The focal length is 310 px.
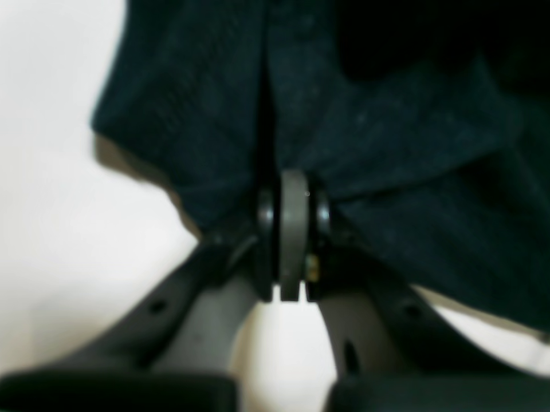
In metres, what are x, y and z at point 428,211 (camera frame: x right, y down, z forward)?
(0.073, 0.003, 0.146)

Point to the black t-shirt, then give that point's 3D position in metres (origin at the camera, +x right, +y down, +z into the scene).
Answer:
[428, 142], at (0.067, -0.028, 0.133)

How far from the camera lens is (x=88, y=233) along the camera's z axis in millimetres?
124

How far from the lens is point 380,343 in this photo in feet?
0.203

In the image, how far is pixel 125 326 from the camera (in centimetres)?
6.0

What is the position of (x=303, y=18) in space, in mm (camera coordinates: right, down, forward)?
(10, -69, 114)

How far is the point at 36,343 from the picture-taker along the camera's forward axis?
13.0cm

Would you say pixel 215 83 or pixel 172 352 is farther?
pixel 215 83

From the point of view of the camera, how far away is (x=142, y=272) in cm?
13.2

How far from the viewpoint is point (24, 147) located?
11.2cm

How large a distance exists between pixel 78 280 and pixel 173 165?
0.064 meters

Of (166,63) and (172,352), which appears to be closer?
(172,352)

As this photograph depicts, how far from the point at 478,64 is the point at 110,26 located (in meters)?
0.145

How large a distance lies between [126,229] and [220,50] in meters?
0.077

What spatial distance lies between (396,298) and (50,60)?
0.426 ft

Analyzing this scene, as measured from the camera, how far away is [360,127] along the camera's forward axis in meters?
0.128

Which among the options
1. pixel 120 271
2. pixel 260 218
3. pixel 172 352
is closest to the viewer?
pixel 172 352

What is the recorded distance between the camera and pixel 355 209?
13.7 centimetres
